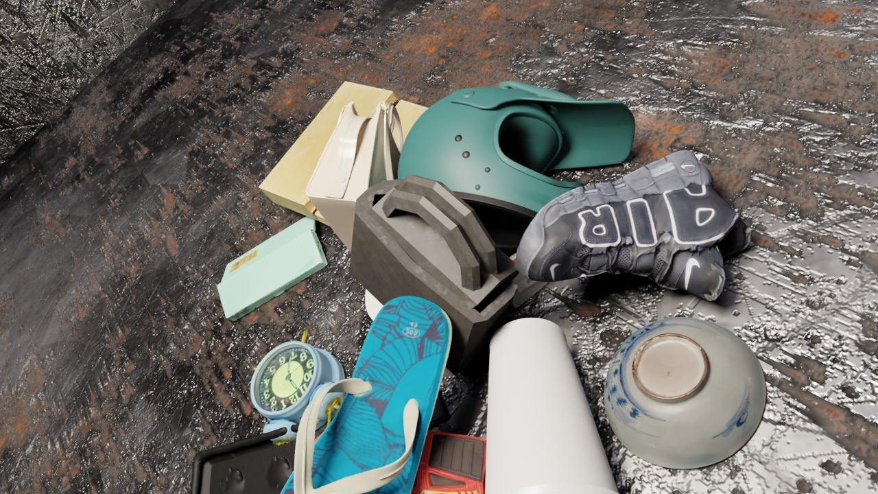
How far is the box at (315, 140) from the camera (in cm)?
102.3
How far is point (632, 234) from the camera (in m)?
0.582
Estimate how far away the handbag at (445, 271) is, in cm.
67.8
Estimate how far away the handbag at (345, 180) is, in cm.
84.4
